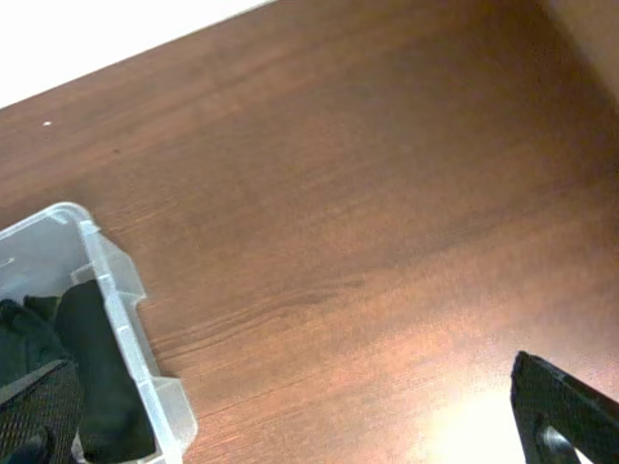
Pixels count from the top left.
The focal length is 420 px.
Operator: For the surface at (x=485, y=317) and the surface at (x=164, y=61), whose distance to the camera is larger?
Options: the surface at (x=485, y=317) | the surface at (x=164, y=61)
Robot: the surface at (x=164, y=61)
Operator: What is the distance between the camera and the surface at (x=174, y=237)?
Options: 51.4cm | 90.1cm
Robot: 51.4cm
Operator: How far into the scene is the surface at (x=243, y=163), counting from the camera?
Options: 53.9cm | 26.6cm
Robot: 53.9cm
Operator: what is distance of the surface at (x=454, y=233) to the camera
Options: 77.0cm | 51.4cm | 115.5cm
Robot: 51.4cm
Operator: Between the surface at (x=485, y=317) and the surface at (x=164, y=61), how far is it?
Options: 53.9cm | 143.2cm | 33.1cm | 87.8cm
Robot: 53.9cm
Operator: From where this photo was taken, how far away is the surface at (x=298, y=132)?
Options: 55.0cm | 99.7cm | 16.7cm | 30.3cm
Robot: 55.0cm
Operator: Report the depth value at the surface at (x=183, y=146).
Options: 13.5cm | 27.2cm | 54.7cm
Robot: 54.7cm
Operator: What's the straight distance from the surface at (x=243, y=163) over to the surface at (x=183, y=146)?
Options: 4.3cm | 8.5cm
Robot: 8.5cm
